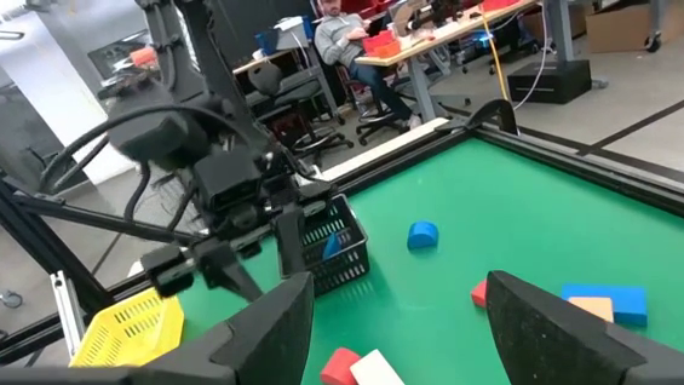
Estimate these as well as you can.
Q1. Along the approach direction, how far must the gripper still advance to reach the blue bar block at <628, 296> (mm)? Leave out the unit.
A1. 166

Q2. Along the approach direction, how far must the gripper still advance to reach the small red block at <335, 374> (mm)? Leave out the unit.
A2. 178

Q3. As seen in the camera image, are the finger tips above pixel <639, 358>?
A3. yes

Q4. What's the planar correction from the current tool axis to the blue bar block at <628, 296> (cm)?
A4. right: 19.7; down: 10.5

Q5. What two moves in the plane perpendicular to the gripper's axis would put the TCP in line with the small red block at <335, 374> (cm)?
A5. left: 3.3; down: 19.2

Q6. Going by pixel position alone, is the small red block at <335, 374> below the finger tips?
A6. yes

